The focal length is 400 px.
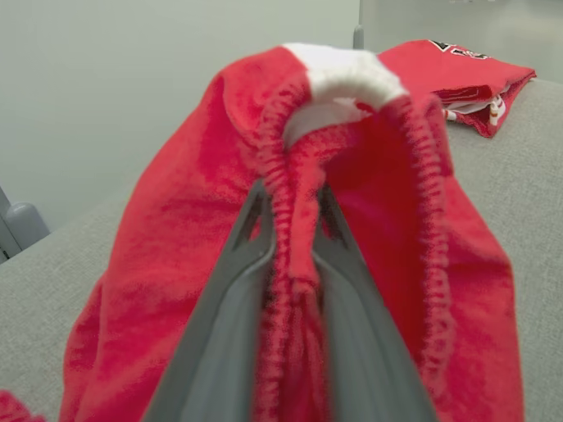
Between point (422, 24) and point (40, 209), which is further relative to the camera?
point (422, 24)

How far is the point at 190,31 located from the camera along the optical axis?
0.676 metres

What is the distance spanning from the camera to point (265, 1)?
783 mm

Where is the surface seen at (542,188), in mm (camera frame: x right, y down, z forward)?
(228, -20, 345)

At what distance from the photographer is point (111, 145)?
0.655 m

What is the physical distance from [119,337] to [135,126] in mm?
627

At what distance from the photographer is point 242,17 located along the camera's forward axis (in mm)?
755

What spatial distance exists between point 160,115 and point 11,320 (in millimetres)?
501

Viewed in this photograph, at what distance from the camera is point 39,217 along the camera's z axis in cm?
61.2

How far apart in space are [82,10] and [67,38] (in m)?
0.044

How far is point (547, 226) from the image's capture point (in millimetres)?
311

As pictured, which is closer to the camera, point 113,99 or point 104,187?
point 113,99

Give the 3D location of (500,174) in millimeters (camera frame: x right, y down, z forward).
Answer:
(198, -33, 358)

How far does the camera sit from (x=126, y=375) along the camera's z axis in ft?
0.373

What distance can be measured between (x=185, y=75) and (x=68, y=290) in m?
0.523

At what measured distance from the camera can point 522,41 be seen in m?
1.649

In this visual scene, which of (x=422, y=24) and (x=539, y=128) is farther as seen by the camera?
(x=422, y=24)
